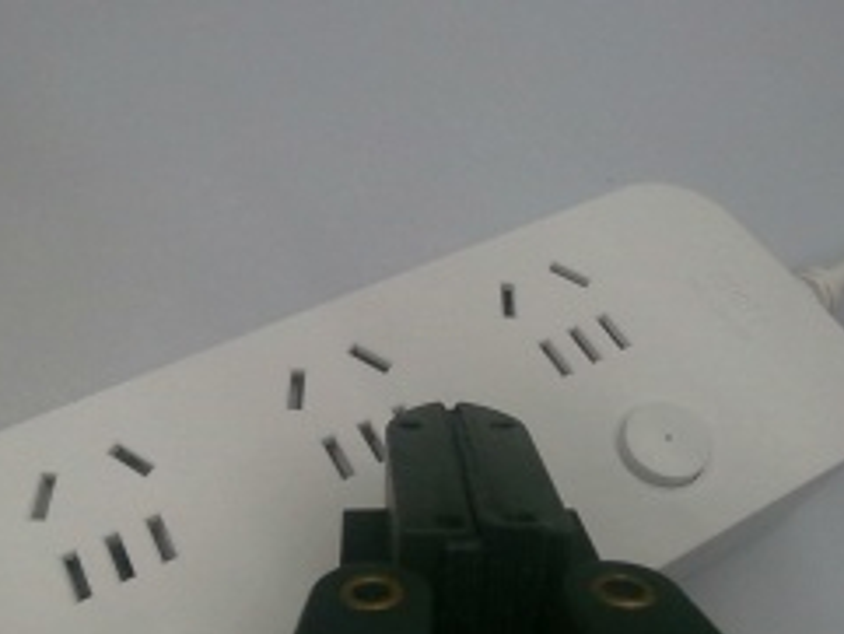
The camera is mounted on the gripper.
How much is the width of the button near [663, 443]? 0.6 inches
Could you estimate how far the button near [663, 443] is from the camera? 4.9 inches
